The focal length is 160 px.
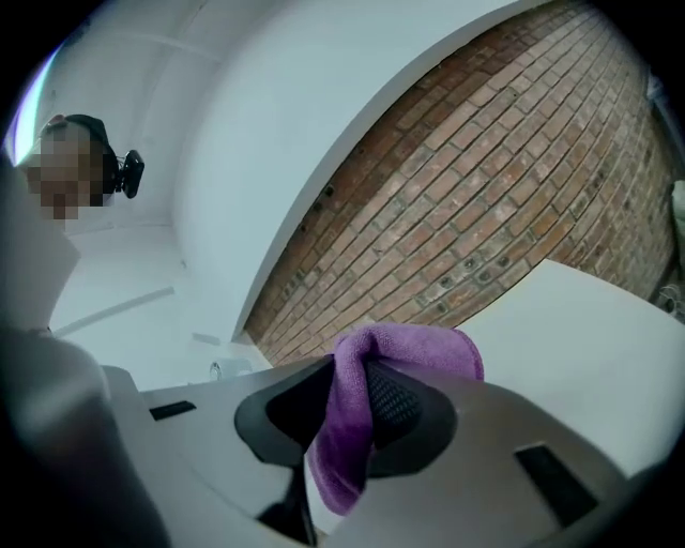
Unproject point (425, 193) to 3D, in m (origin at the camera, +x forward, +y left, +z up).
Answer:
(0.441, -0.246, 0.264)

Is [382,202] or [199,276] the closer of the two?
[382,202]

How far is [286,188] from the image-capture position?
48.2cm

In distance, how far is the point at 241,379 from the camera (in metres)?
0.062

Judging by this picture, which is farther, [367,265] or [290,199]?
[367,265]

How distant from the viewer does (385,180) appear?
48.2 cm

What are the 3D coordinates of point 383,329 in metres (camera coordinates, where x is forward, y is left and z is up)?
(0.101, -0.024, -0.034)

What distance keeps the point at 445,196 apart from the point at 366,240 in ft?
0.977

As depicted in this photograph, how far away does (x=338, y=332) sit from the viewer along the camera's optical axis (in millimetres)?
730

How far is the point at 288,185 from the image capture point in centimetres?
47.5

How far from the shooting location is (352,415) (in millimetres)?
90

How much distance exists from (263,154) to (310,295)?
0.632 meters

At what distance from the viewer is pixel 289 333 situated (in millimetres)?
908

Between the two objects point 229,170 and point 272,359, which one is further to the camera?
point 272,359

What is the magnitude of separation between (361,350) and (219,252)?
3.377 ft

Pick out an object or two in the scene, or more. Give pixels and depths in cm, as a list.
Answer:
- cloth (412, 348): 9.6 cm

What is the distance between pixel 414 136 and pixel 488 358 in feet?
2.197

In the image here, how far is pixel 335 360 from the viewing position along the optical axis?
9.8cm
